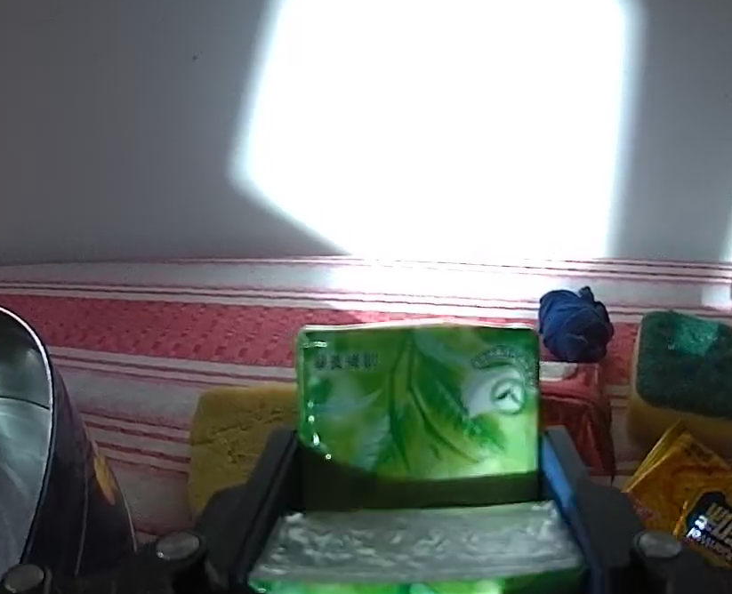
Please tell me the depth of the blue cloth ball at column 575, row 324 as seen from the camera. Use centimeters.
About 24.4 centimeters
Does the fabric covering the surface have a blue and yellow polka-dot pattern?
No, it has red and white stripes.
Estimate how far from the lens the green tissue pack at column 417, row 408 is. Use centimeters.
About 11.1 centimeters
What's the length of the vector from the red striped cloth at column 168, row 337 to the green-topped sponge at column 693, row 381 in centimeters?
About 27.3 centimeters
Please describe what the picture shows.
A gripper holds a green package with a leaf design above a cloth-covered surface on which sponges, a shiny yellow packet, a dark blue bundle and an open metallic container are placed, with bright light falling on the wall behind.
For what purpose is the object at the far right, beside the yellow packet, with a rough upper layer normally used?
Scrubbing and cleaning dishes or surfaces
